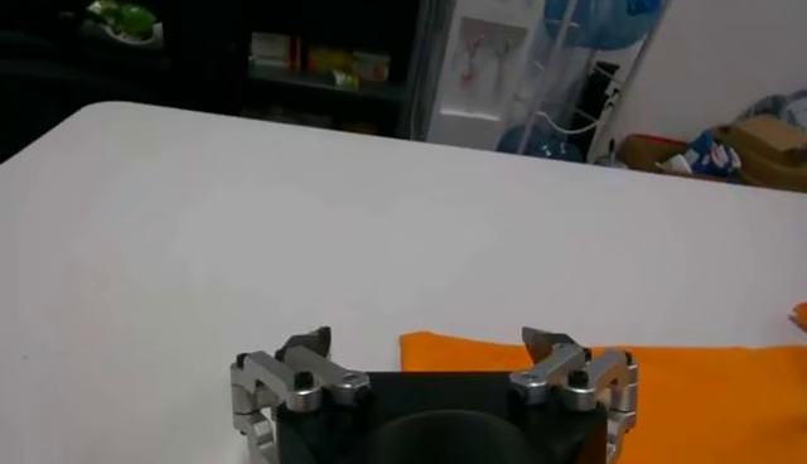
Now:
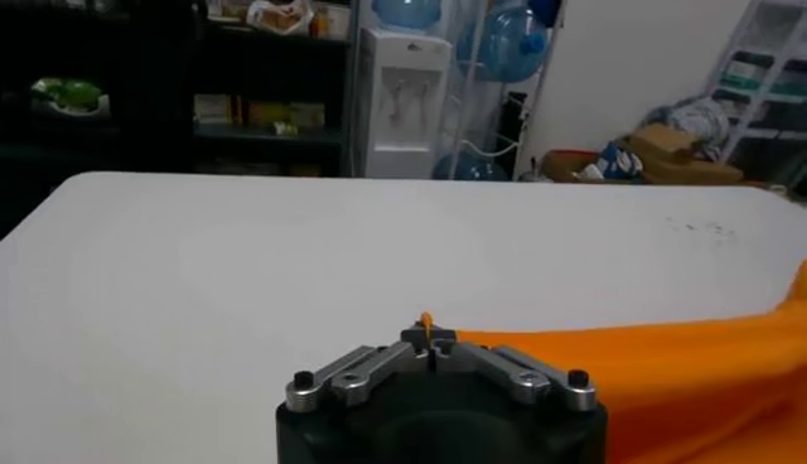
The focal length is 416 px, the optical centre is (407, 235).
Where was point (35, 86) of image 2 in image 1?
[91, 7]
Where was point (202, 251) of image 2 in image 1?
[239, 228]
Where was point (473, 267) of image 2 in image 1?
[621, 297]
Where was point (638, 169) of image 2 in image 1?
[736, 166]
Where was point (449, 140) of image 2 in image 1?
[522, 110]
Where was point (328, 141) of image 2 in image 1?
[389, 98]
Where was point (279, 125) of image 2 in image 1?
[339, 75]
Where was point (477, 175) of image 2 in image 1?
[548, 154]
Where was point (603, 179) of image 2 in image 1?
[690, 173]
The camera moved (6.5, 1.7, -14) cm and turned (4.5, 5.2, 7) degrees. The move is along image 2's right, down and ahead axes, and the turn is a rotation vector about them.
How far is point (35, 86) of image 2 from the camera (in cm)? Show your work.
Same point in image 1: (91, 7)
Lens distortion: small
Corrected for the turn = (91, 7) rotated by (-4.5, -5.2, -7) degrees = (15, 75)
Disparity in x = 15 − 35 = -20 px
Pixels from centre = 15 − 407 = -392 px
Depth = (focal length × move right − pixels from centre × move ahead) ÷ disparity = (416 × 6.5 − (-392) × (-14)) ÷ (-20) = (2704 − 5488) ÷ (-20) = -2784 ÷ (-20) = 139.2 cm
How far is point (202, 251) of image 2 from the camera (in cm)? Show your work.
Same point in image 1: (239, 228)
Lens distortion: small
Corrected for the turn = (239, 228) rotated by (-4.5, -5.2, -7) degrees = (195, 285)
Disparity in y = 285 − 251 = 34 px
Pixels from centre = 285 − 235 = 50 px
Depth = (focal length × move down − pixels from centre × move ahead) ÷ disparity = (416 × 1.7 − 50 × (-14)) ÷ 34 = (707.2 − (-700)) ÷ 34 = 1407.2 ÷ 34 = 41.4 cm
